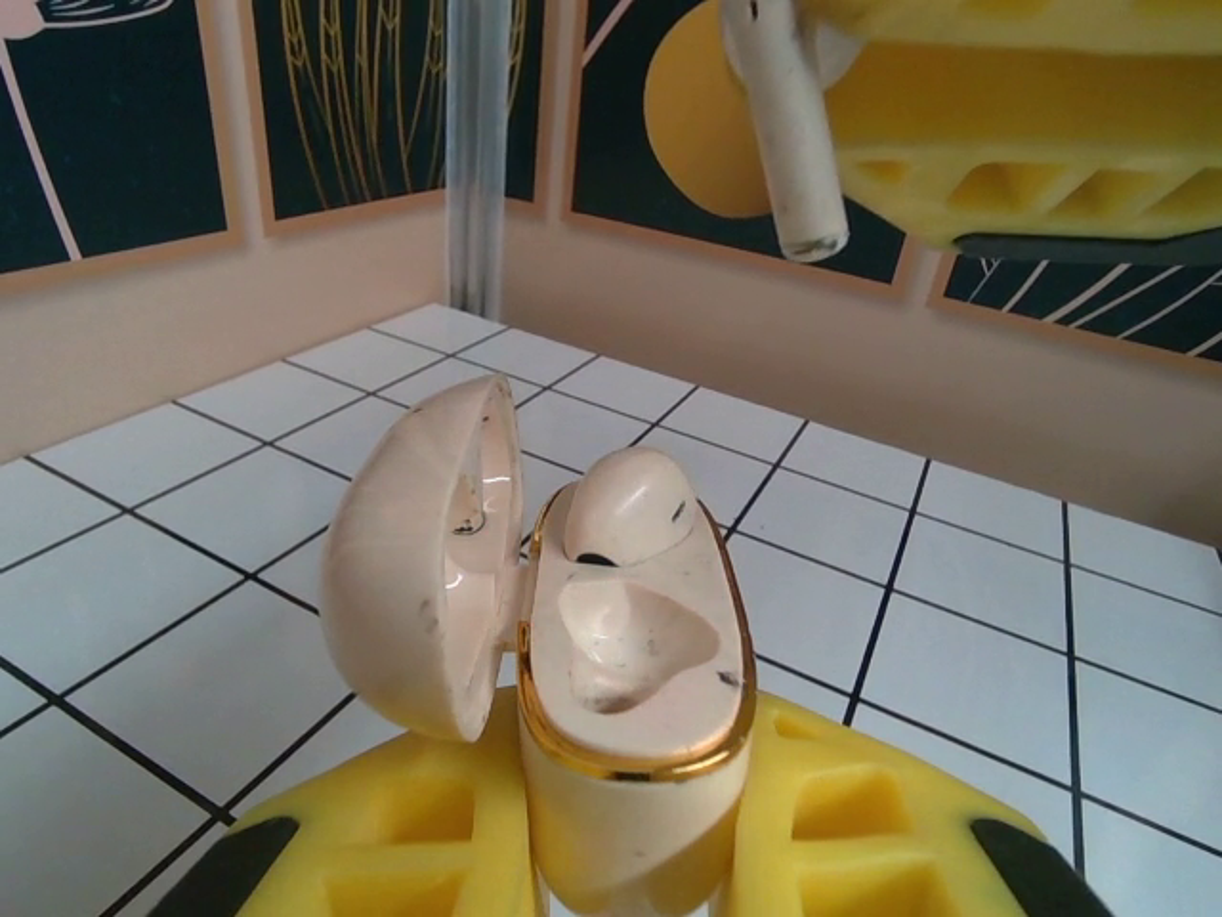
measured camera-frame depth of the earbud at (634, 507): 3 inches
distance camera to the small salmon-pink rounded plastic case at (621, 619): 3 inches
